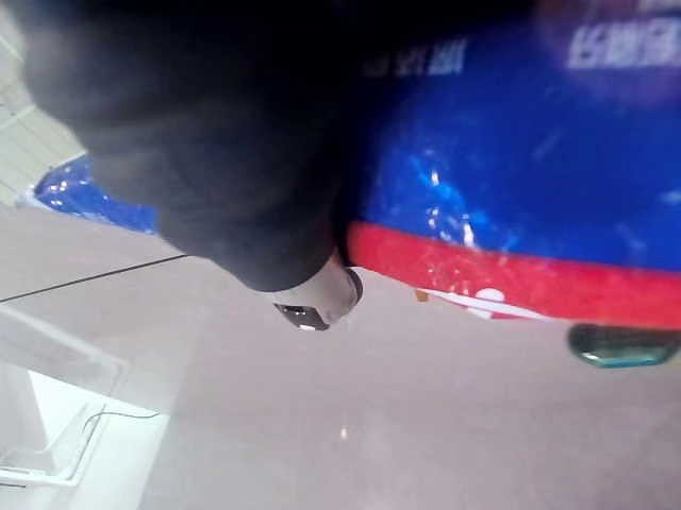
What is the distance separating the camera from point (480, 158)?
68mm

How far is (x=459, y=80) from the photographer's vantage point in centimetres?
6.2

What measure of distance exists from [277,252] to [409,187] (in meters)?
0.039

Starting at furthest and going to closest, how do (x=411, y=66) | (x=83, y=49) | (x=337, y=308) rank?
(x=337, y=308)
(x=411, y=66)
(x=83, y=49)

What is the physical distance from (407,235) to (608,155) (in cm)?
4.4

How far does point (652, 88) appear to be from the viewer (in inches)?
1.76

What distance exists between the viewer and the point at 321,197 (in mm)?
76

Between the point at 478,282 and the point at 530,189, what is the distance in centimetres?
2.9

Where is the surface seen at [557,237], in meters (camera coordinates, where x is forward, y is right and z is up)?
(0.059, 0.041, 0.005)

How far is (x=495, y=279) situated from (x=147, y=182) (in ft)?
0.267

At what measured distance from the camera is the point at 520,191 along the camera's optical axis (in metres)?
0.062

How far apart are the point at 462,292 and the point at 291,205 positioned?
0.054 m

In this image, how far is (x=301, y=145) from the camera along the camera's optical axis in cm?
6.3

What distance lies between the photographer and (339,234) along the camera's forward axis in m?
0.097

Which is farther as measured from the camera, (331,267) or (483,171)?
(331,267)

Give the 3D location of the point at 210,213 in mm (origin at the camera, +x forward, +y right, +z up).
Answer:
(71, -27, 12)

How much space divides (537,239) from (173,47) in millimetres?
68

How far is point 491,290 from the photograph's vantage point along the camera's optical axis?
0.082 metres

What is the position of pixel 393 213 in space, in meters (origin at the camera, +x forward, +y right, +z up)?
(0.083, 0.016, 0.014)

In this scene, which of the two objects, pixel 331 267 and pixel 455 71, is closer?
pixel 455 71

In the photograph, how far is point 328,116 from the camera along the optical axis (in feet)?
0.208

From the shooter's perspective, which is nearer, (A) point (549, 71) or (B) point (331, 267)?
(A) point (549, 71)

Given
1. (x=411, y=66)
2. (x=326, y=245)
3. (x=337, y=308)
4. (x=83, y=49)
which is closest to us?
(x=83, y=49)
